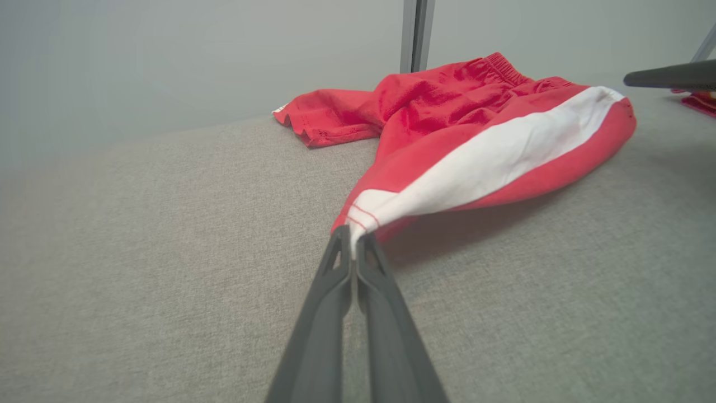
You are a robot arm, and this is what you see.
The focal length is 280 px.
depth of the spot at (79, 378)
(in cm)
12.3 centimeters from the camera.
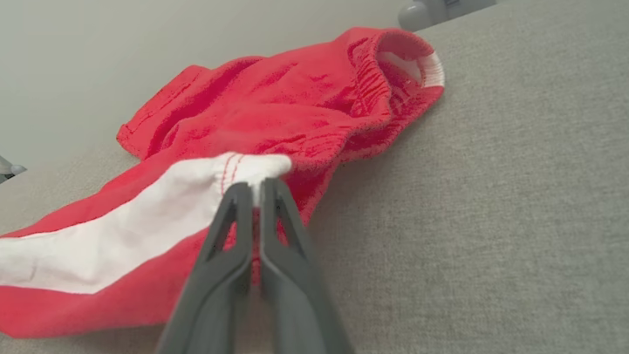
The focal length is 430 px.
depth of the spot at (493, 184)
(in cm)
19.4 centimeters from the camera.
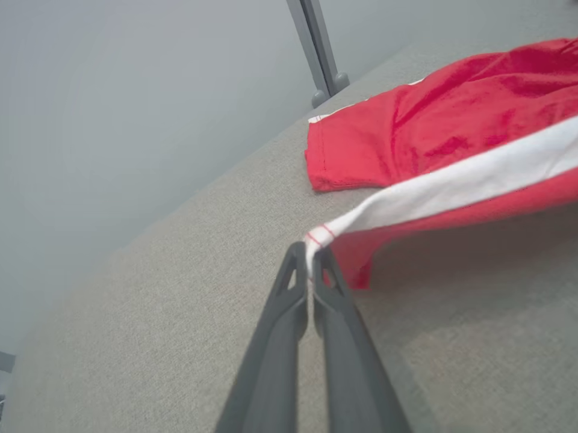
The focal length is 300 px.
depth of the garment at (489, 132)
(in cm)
23.0 centimeters from the camera.
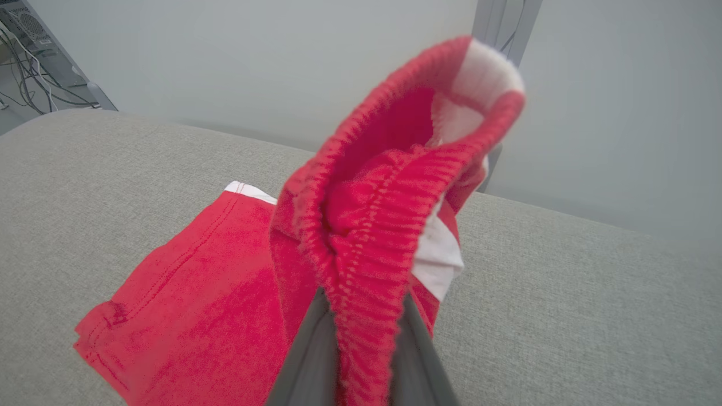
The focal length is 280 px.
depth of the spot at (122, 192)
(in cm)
28.0 centimeters from the camera.
